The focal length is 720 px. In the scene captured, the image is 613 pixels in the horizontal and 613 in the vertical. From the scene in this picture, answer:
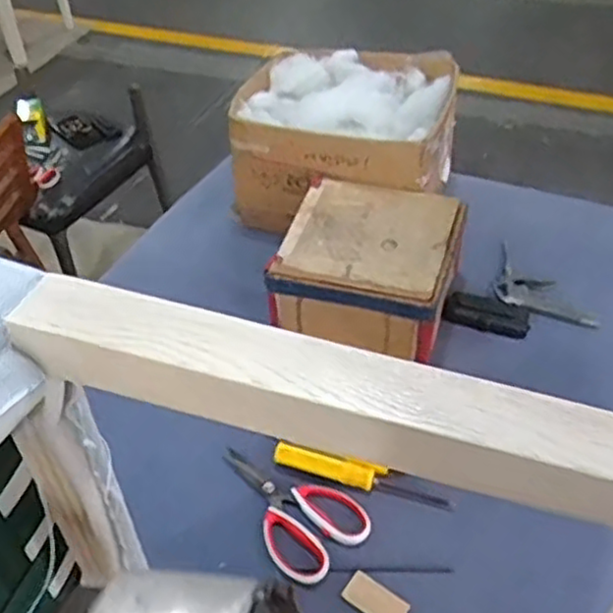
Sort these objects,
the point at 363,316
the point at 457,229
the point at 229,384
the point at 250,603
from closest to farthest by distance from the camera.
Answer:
the point at 250,603 < the point at 229,384 < the point at 363,316 < the point at 457,229

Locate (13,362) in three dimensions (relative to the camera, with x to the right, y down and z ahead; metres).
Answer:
(-0.157, 0.030, 0.373)

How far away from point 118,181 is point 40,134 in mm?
286

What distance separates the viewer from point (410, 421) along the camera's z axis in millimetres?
313

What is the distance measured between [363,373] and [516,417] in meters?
0.068

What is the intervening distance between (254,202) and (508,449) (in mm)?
843

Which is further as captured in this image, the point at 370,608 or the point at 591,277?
the point at 591,277

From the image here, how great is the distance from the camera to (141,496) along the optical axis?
2.571 feet

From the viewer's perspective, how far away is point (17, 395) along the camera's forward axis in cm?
36.9

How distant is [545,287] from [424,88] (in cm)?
34.7

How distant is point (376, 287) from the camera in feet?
2.898

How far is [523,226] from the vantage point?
118.6cm

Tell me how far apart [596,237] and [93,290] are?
0.971 meters

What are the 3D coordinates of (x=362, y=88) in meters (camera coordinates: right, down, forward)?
(0.085, -0.331, 1.099)

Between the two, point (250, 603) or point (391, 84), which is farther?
point (391, 84)

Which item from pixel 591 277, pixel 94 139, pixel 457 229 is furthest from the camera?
pixel 94 139

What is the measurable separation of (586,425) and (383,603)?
47.5 centimetres

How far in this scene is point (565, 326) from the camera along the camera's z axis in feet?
3.265

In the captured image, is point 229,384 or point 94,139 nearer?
point 229,384

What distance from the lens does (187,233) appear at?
120.9 centimetres

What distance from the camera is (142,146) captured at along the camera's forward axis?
1.979 m

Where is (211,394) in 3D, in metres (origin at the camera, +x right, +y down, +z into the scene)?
(-0.046, 0.042, 0.341)

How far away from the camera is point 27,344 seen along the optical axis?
14.44 inches
